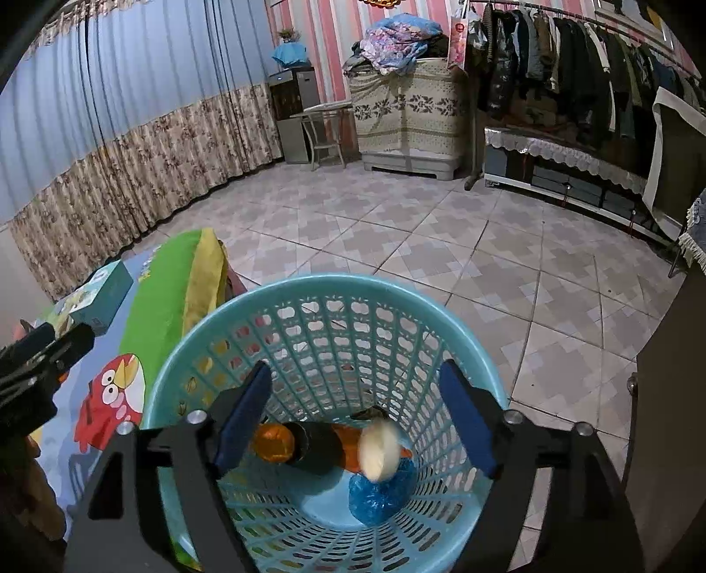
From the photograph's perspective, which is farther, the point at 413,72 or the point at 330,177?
the point at 330,177

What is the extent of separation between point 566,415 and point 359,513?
622 mm

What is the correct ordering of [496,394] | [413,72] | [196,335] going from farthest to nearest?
[413,72] → [196,335] → [496,394]

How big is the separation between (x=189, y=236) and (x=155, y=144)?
2208 millimetres

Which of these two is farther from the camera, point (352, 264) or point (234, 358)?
point (352, 264)

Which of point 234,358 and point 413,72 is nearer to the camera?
point 234,358

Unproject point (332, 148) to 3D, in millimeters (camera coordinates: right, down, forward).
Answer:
(-196, -1305, 2286)

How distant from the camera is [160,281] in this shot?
314 mm

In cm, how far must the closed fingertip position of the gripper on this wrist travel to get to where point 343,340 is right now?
14.6

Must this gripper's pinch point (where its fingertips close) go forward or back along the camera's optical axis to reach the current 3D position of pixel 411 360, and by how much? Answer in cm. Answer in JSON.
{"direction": "forward", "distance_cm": 10.9}

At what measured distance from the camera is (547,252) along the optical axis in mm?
995

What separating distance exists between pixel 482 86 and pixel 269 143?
2.162 meters

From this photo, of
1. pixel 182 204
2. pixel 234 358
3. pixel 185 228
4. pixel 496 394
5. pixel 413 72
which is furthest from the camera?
pixel 182 204

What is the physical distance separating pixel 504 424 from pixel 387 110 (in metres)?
1.959

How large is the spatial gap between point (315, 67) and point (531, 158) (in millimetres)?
2157

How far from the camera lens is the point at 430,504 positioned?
0.176 m

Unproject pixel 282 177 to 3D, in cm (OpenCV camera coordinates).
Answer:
(-63.6, -99.3, 222.7)

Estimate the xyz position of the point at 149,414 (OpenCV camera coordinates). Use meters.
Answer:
(-0.151, 0.093, 0.142)

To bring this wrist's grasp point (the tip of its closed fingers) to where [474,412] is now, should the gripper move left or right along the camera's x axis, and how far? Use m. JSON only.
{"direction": "right", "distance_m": 0.038}

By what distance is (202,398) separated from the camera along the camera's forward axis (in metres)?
0.201

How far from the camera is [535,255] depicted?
98.7cm

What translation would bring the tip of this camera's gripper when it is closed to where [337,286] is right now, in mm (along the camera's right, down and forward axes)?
(-15, -39, 103)

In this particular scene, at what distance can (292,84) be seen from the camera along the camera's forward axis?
2.003m

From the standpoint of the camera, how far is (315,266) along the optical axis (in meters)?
1.122

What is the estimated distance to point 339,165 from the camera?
7.419 feet

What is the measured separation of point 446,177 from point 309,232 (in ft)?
3.395

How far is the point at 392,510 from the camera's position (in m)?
0.237
